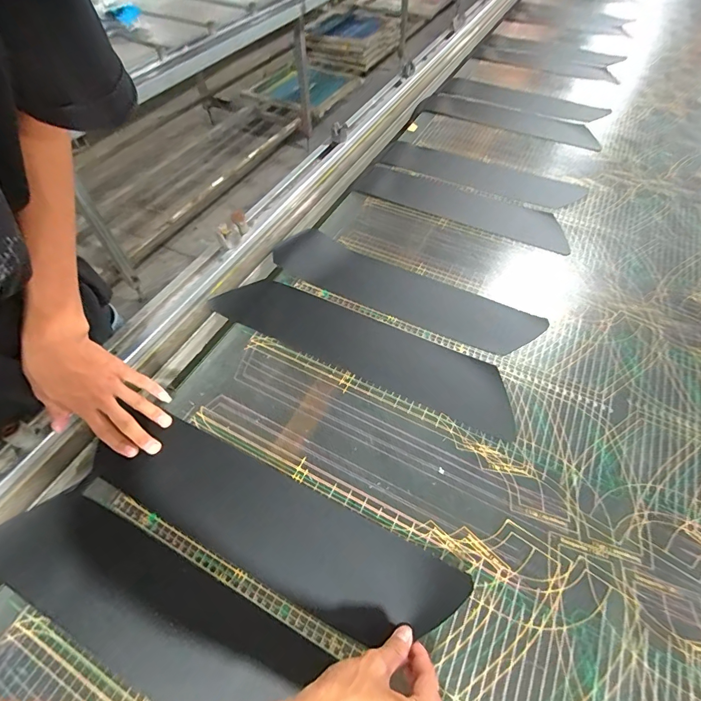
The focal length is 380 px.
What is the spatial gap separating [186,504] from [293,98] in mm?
2194

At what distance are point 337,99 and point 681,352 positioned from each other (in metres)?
2.284

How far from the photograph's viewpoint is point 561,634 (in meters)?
0.377

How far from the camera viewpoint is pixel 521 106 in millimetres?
1016

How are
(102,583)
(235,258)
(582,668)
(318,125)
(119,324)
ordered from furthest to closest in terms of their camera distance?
(318,125), (235,258), (119,324), (102,583), (582,668)

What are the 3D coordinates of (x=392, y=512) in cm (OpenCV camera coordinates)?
(4.8, 18.7, 44.3)

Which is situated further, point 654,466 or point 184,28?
point 184,28

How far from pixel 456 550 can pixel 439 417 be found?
0.158 metres

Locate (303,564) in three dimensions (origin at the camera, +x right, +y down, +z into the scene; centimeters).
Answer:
(-5.2, 23.3, 41.7)

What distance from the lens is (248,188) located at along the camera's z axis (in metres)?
1.963

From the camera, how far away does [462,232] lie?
2.388 feet

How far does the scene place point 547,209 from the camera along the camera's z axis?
73.6cm

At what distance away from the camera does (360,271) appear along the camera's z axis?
681mm

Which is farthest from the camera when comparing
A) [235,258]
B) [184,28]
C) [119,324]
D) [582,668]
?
[184,28]

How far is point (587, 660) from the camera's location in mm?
366

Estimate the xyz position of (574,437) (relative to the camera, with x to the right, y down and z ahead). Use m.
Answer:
(0.284, 0.110, 0.486)

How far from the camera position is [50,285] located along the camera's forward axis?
381 mm

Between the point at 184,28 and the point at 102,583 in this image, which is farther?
the point at 184,28

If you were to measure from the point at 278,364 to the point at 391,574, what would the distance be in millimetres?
305

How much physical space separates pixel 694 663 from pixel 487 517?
8.25 inches

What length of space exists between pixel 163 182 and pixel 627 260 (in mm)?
2050

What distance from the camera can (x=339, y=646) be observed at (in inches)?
14.70

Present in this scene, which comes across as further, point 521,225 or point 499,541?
point 521,225
